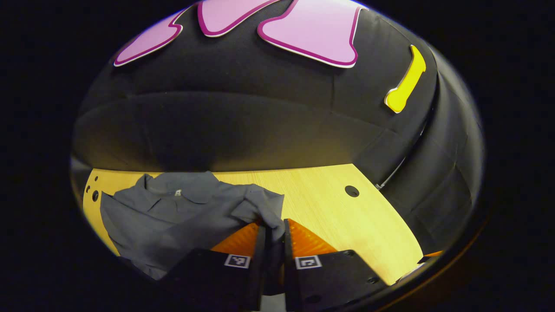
Question: Answer this for the image: pixel <342, 119> closer to the camera than pixel <292, 172>? Reply YES or NO.
Answer: YES

Question: From this vantage point, how far off is the grey button-up shirt located at <174, 216>? Roughly is fine.
Answer: About 0.19 m

